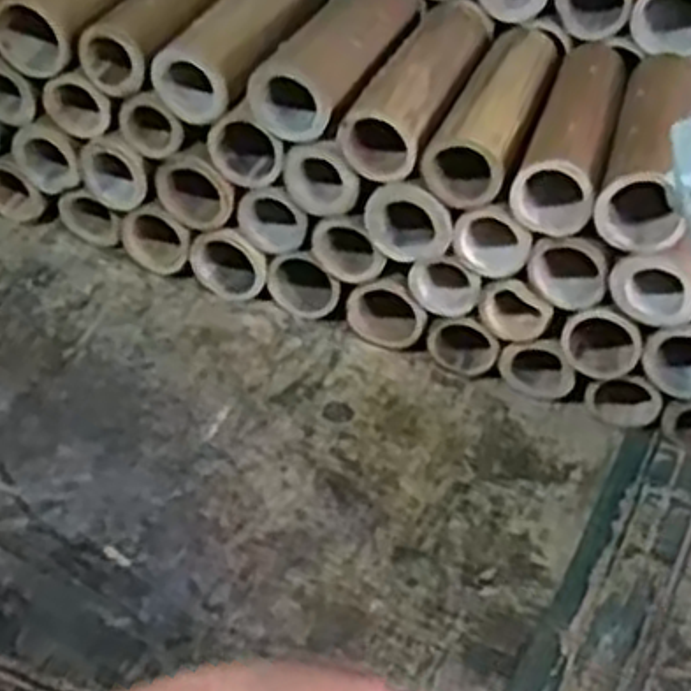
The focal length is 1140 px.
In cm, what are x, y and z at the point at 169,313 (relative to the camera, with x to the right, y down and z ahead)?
(-12.7, -2.3, 82.0)

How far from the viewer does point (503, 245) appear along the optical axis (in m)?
0.726

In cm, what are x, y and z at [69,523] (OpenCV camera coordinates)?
(-16.4, 10.5, 68.0)

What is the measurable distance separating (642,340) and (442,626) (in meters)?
0.227

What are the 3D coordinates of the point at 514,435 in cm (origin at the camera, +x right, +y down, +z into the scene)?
(11.3, 6.0, 76.5)

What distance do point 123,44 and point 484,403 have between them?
1.124 feet

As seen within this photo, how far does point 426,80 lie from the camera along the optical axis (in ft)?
2.413

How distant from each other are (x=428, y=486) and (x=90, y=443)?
215 mm

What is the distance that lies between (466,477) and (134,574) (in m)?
0.217

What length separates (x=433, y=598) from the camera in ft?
2.160

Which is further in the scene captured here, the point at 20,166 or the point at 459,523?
the point at 20,166

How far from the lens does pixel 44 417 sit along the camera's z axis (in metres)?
0.738

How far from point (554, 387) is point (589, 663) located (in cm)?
22.3

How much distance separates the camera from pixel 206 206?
2.636 ft

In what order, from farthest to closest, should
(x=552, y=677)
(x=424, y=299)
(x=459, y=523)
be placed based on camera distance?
1. (x=424, y=299)
2. (x=459, y=523)
3. (x=552, y=677)

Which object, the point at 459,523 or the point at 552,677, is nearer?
the point at 552,677

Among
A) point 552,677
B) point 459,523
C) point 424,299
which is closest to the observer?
point 552,677

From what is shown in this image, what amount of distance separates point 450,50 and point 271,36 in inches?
4.88

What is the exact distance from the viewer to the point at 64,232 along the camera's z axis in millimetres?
869

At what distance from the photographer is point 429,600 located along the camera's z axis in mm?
656

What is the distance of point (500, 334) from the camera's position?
0.769 metres

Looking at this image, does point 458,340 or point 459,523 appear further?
point 458,340

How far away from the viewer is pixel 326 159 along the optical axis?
28.84 inches
